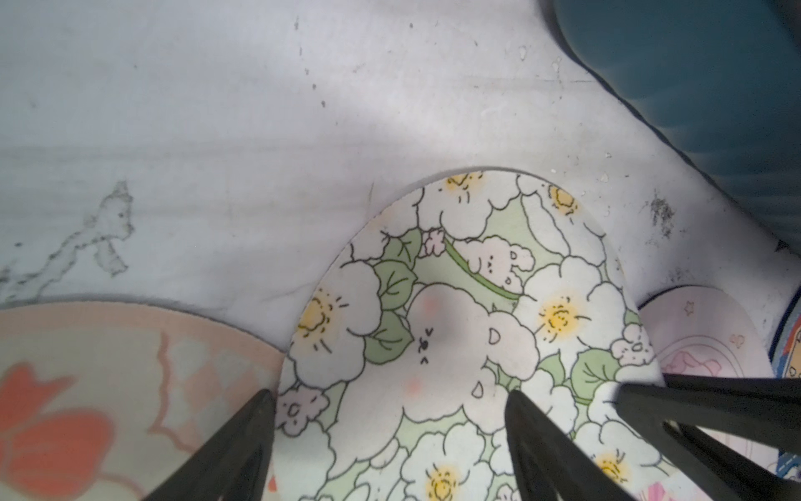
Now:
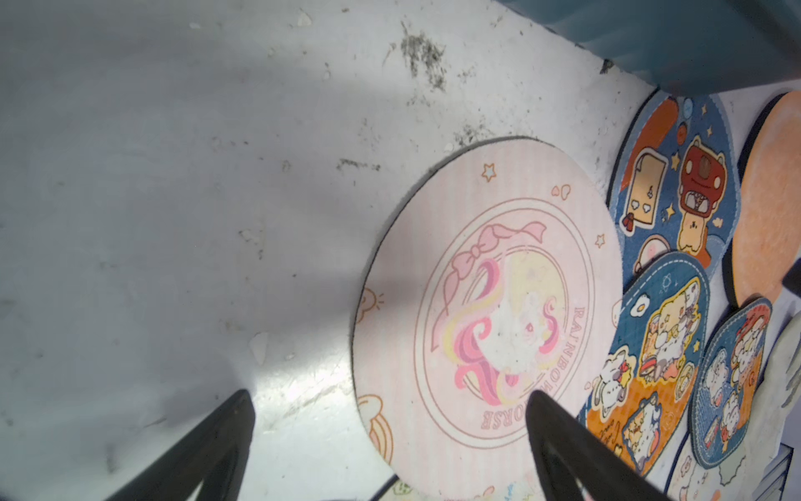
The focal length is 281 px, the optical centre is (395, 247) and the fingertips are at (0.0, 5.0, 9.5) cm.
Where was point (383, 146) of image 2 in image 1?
[625, 268]
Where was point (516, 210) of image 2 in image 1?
[702, 345]
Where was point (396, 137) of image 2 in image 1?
[634, 264]
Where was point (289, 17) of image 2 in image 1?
[597, 175]
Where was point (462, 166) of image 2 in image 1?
[672, 298]
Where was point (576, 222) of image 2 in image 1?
[744, 371]
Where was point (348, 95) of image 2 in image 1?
[615, 229]
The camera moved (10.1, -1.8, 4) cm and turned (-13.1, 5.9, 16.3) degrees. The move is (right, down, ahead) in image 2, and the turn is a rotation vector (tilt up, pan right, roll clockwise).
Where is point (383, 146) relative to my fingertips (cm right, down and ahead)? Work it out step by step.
In image 1: (625, 268)
Lens distortion: small
Without the rotation = (625, 268) rotated by (13.1, -5.9, -16.3) degrees = (575, 146)
Shift in x = 575 - 383 = 192 px
Pixels from centre = 575 - 395 = 180 px
Depth = (focal length * move right - pixels from centre * move ahead) / shift = (281 * 10.1 - 180 * 4) / 192 = (2838.1 - 720) / 192 = 2118.1 / 192 = 11.0 cm
Right of the camera: about -0.5 cm
Down from the camera: about -3.7 cm
From the fingertips = (right, down, depth) - fingertips = (-0.5, -3.7, 11.0) - (0.0, 5.0, 9.5) = (-0.5, -8.7, 1.5) cm
Between the fingers? no
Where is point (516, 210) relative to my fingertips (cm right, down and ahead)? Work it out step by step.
In image 1: (702, 345)
Lens distortion: small
Without the rotation = (702, 345) rotated by (13.1, -5.9, -16.3) degrees = (645, 197)
Shift in x = 645 - 516 = 129 px
Pixels from centre = 645 - 395 = 250 px
Depth = (focal length * move right - pixels from centre * move ahead) / shift = (281 * 10.1 - 250 * 4) / 129 = (2838.1 - 1000) / 129 = 1838.1 / 129 = 14.2 cm
Right of the camera = (x - centre x) * depth / focal length = (516 - 395) * 14.2 / 281 = 6.1 cm
Down from the camera = (y - centre y) * depth / focal length = (210 - 247) * 14.2 / 281 = -1.9 cm
From the fingertips = (right, down, depth) - fingertips = (6.1, -1.9, 14.2) - (0.0, 5.0, 9.5) = (6.1, -6.9, 4.7) cm
Between the fingers? no
